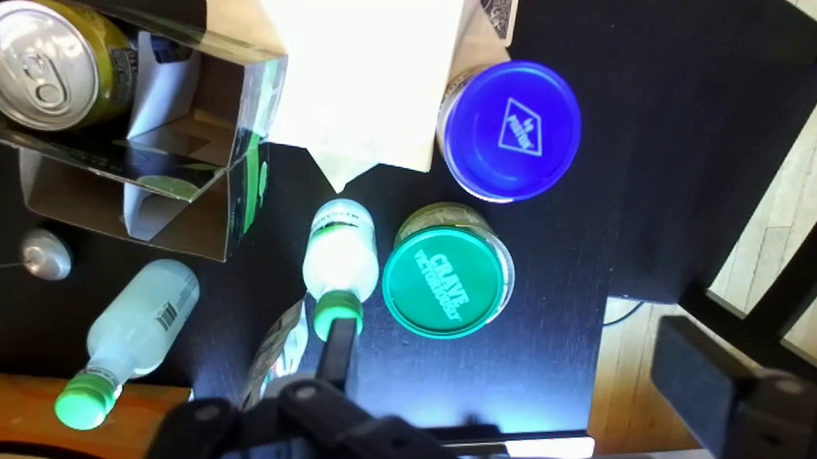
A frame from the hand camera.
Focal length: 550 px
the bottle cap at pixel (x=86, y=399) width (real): 27 millimetres
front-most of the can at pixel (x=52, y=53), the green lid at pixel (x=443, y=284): the can
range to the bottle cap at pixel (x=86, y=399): 300 millimetres
